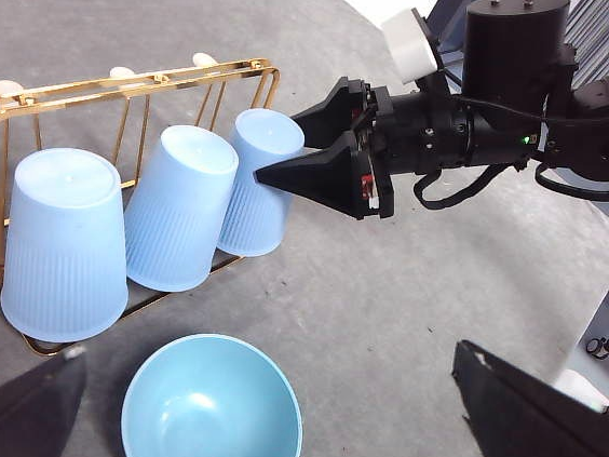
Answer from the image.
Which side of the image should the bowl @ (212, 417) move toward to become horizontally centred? right
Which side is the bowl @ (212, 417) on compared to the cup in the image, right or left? right
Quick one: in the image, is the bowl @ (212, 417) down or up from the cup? down
